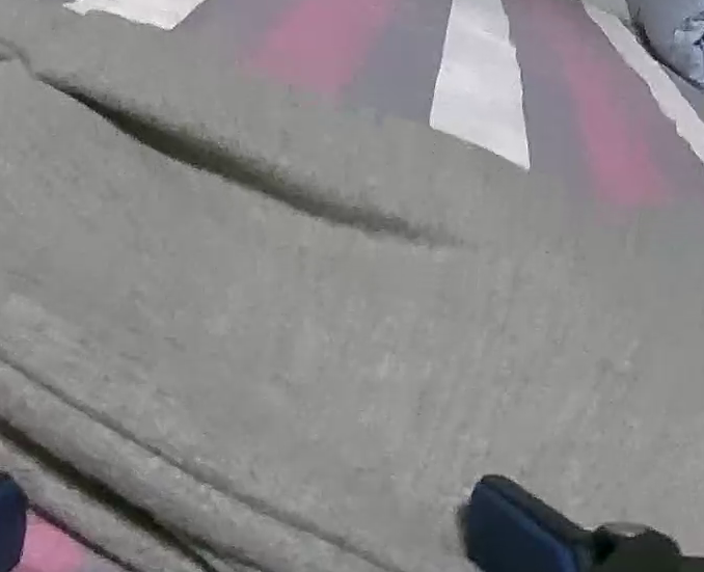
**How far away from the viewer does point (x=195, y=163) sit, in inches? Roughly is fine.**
About 8 in

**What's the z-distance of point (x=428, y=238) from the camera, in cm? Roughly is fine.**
About 22 cm

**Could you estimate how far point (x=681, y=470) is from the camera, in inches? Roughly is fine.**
About 8 in

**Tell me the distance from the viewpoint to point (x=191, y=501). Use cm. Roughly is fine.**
About 13 cm

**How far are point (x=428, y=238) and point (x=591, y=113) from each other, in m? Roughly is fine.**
About 0.34 m

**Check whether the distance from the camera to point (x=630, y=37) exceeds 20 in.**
Yes

